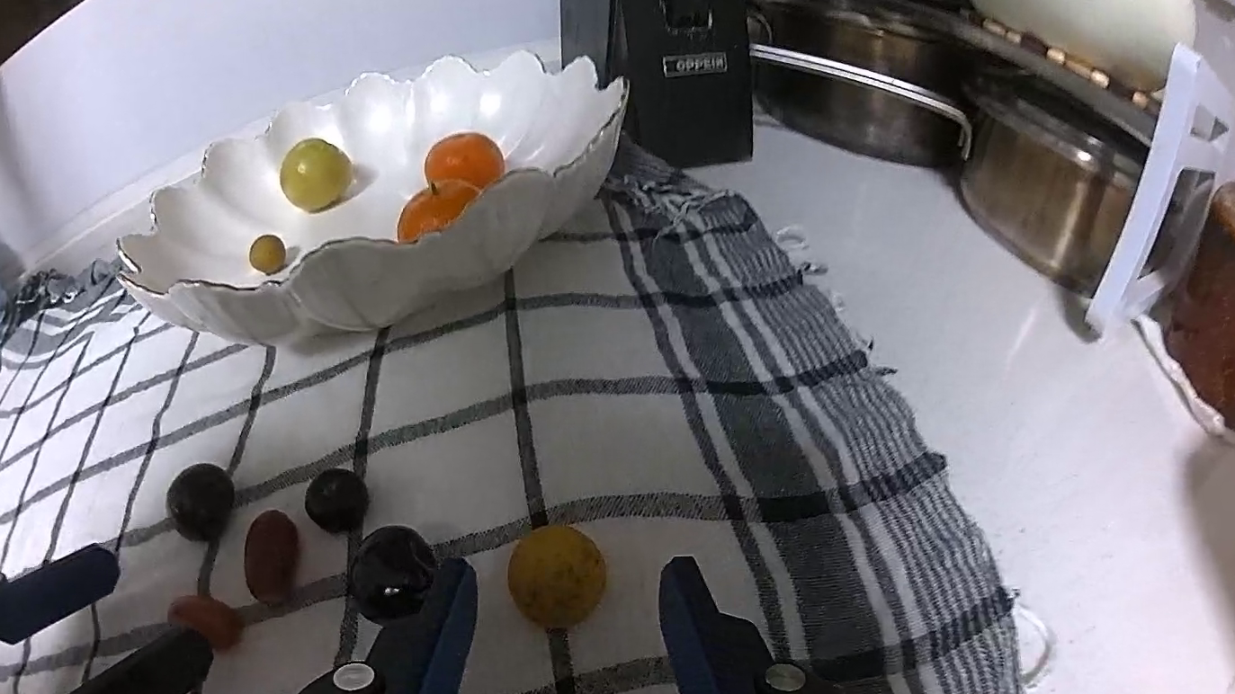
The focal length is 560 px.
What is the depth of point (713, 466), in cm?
17.3
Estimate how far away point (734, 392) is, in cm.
19.2
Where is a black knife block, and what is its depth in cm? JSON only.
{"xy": [686, 30], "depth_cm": 25.5}
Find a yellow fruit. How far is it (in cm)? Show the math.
Location: (558, 578)
Opposite edges: (525, 537), (589, 617)
Apparent span = sqrt((589 - 525)**2 + (617 - 537)**2) = 102 px
Actual span ~ 2.7 cm
Distance from the camera = focal length * actual span / apparent span = 560 * 2.7 / 102 = 14.8 cm
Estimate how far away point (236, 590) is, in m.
0.159
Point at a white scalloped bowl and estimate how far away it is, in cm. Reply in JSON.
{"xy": [380, 290], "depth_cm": 18.4}
